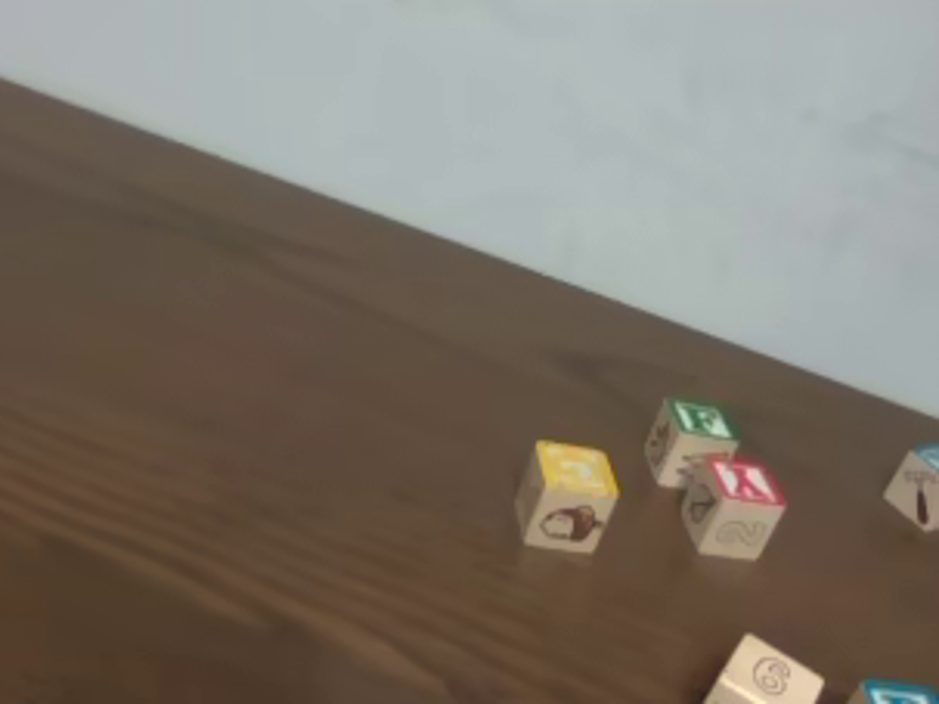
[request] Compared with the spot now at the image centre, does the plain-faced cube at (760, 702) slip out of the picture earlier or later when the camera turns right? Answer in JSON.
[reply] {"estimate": "later"}
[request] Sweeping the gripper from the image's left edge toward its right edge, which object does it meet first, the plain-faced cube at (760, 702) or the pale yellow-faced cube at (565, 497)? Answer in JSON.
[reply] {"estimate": "the pale yellow-faced cube"}
